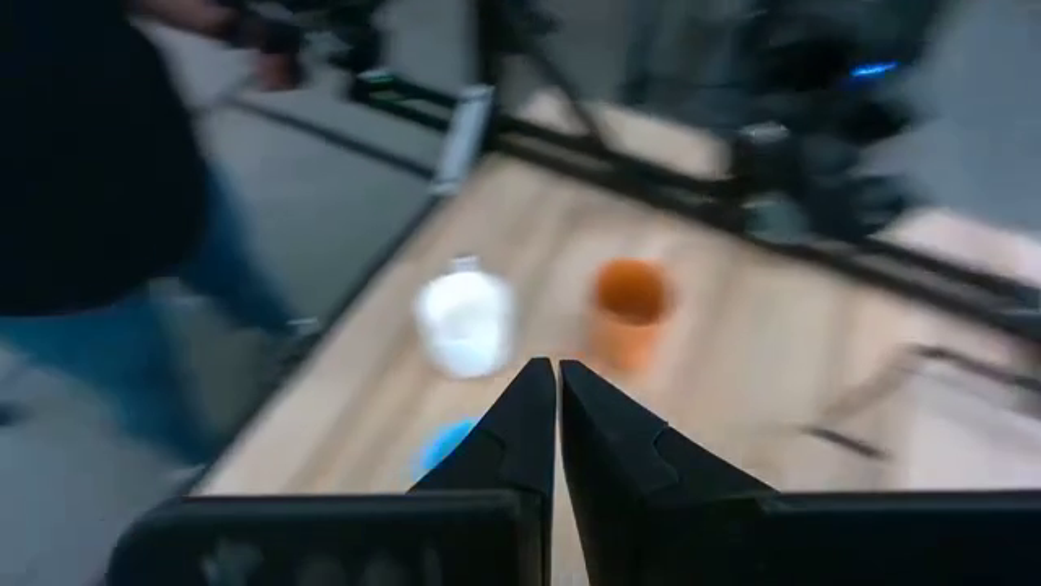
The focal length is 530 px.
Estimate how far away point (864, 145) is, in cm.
42.6
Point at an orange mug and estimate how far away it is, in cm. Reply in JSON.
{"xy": [630, 290], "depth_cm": 56.8}
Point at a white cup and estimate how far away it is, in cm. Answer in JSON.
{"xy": [464, 301], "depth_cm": 54.5}
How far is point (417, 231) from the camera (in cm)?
70.4
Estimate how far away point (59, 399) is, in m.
1.47
